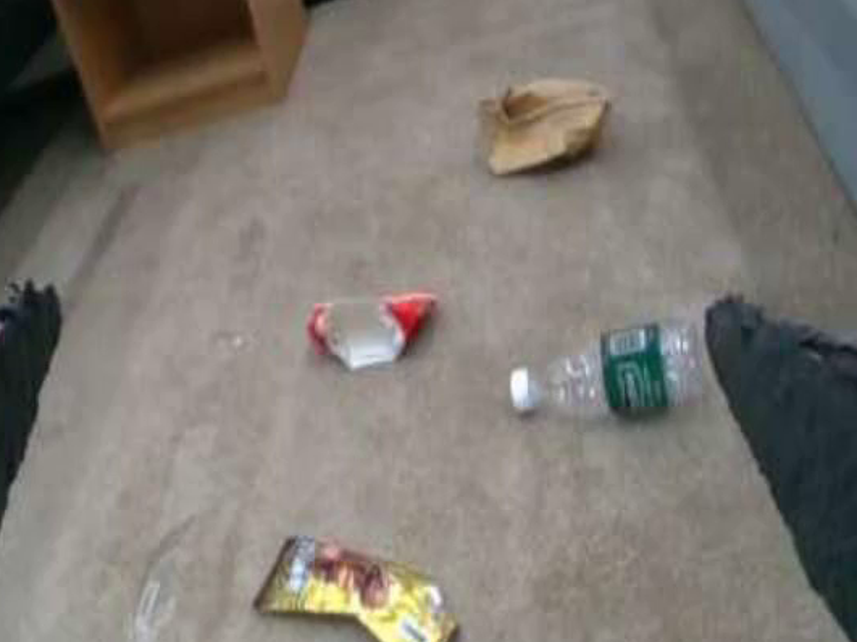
What's your best estimate of how long the brown paper bag is (mm)?
178 millimeters.
Please tell me whether the green-labelled bottle or the red-and-white packet is farther from the camera.
The red-and-white packet.
What's the depth of the brown paper bag in this frame (mm)?
1093 millimeters.
